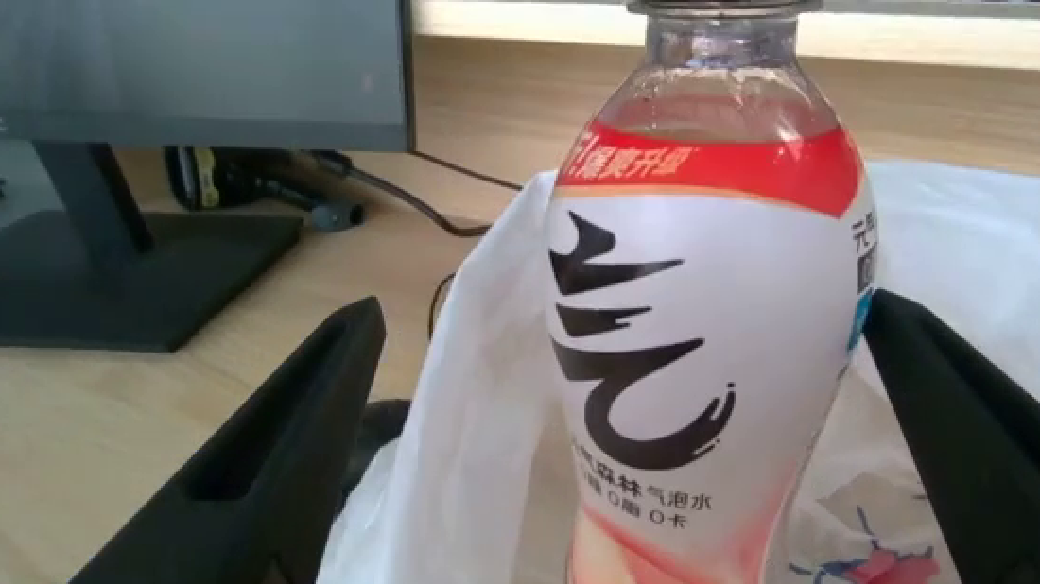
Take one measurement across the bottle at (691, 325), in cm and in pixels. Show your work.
Physical size ≈ 6.0 cm
Edges: (547, 325), (863, 325)
Apparent size = 863 - 547 = 316 px
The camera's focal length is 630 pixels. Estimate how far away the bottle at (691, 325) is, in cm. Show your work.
Depth = focal length · physical size / apparent size = 630 · 6.0 / 316 = 12.0 cm
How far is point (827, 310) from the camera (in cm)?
11.0
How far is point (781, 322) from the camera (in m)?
0.109
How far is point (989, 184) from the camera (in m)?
0.192
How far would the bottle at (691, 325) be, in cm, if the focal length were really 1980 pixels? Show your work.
Depth = focal length · physical size / apparent size = 1980 · 6.0 / 316 = 37.6 cm
